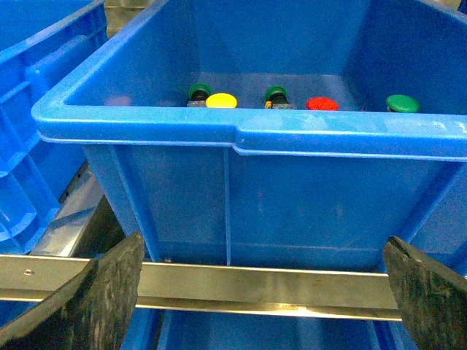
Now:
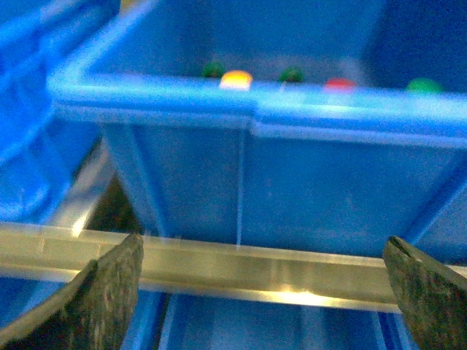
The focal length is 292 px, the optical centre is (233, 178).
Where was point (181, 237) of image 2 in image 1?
[171, 260]
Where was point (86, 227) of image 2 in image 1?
[73, 255]
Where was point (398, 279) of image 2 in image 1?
on the gripper
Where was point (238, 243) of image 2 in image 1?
[228, 264]
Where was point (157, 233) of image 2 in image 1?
[147, 256]
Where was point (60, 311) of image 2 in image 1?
on the gripper
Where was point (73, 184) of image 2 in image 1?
[61, 209]
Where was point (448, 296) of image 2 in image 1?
on the gripper
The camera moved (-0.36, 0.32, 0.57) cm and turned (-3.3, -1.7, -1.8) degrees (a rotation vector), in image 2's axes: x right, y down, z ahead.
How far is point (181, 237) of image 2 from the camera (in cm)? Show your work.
Same point in image 1: (171, 260)
Lens distortion: small
Corrected for the turn = (171, 260) rotated by (3.3, 1.7, 1.8) degrees = (179, 240)
Parallax in y = 240 - 237 = 3 px, too small to triangulate
Estimated depth: about 27.1 cm
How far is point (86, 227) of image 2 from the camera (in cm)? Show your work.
Same point in image 1: (73, 255)
Lens distortion: small
Corrected for the turn = (73, 255) rotated by (3.3, 1.7, 1.8) degrees = (84, 231)
Parallax in y = 231 - 227 = 4 px, too small to triangulate
Estimated depth: about 27.5 cm
